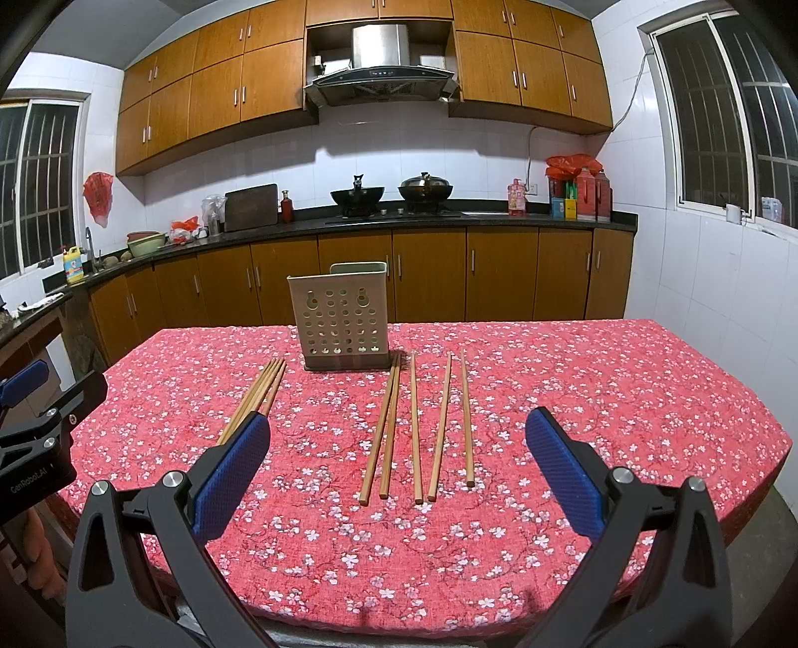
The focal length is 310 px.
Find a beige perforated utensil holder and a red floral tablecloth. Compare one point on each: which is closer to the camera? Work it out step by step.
Beige perforated utensil holder: pixel (344, 324), depth ≈ 42.0 cm
Red floral tablecloth: pixel (599, 379), depth ≈ 37.5 cm
Comparison: 37.5 < 42.0
Closer to the camera: red floral tablecloth
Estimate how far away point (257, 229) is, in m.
1.778
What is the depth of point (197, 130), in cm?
136.5
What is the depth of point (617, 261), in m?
1.563
